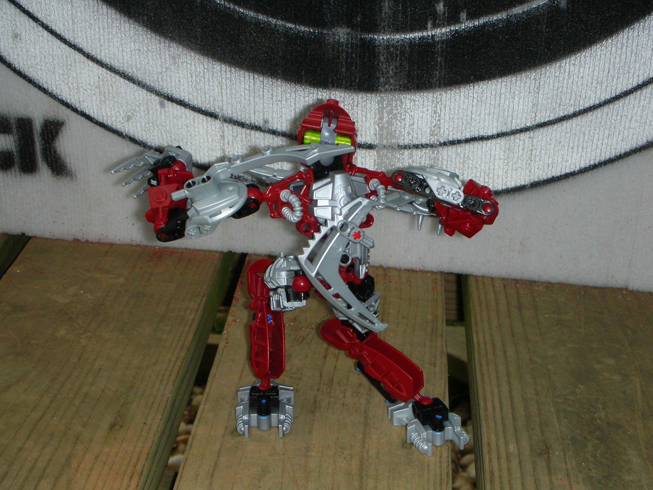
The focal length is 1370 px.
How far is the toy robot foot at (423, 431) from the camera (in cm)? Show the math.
Endpoints: (389, 418), (460, 418)
Real size ≈ 4.0 cm
Apparent size = 460 − 389 = 71 px
Depth = focal length × real size / apparent size = 1370 × 4.0 / 71 = 77.2 cm
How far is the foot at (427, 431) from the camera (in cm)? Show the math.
Endpoints: (389, 418), (460, 418)
Real size ≈ 4.0 cm
Apparent size = 460 − 389 = 71 px
Depth = focal length × real size / apparent size = 1370 × 4.0 / 71 = 77.2 cm
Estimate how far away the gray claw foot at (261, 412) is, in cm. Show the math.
Endpoints: (235, 408), (292, 408)
Real size ≈ 3.2 cm
Apparent size = 292 − 235 = 57 px
Depth = focal length × real size / apparent size = 1370 × 3.2 / 57 = 76.9 cm
